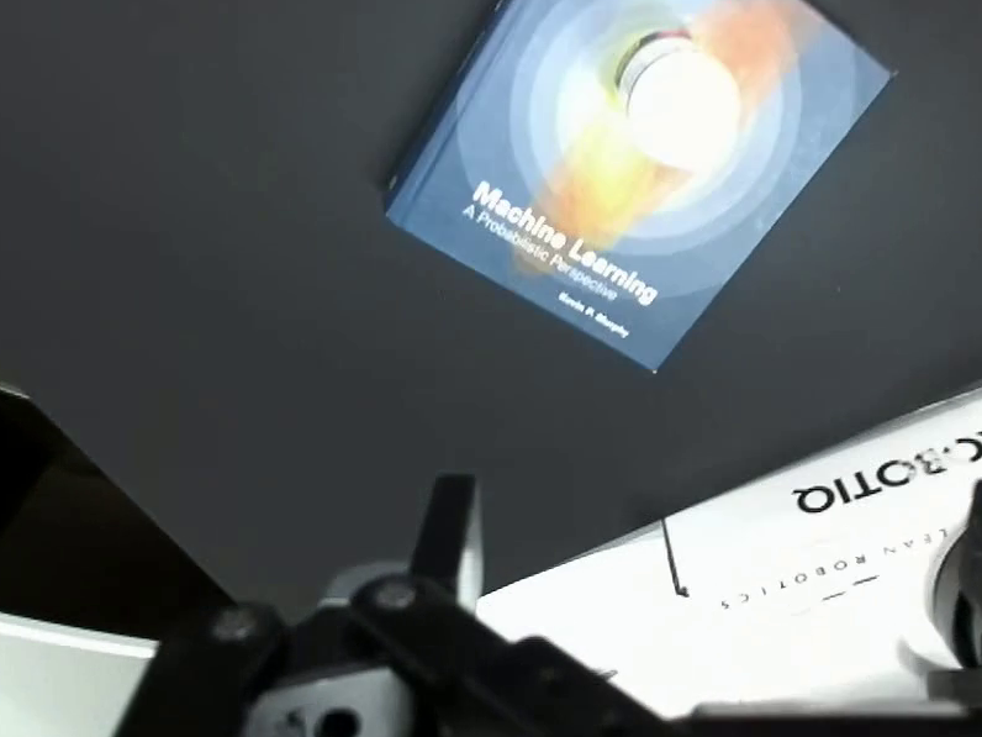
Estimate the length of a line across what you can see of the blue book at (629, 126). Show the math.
Real size ≈ 21.0 cm
Edge pixels: (482, 35), (777, 218)
Apparent size = √((777 - 482)² + (218 - 35)²) = 347 px
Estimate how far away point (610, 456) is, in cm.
71.5
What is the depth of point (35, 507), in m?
1.621
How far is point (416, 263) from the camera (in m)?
0.617
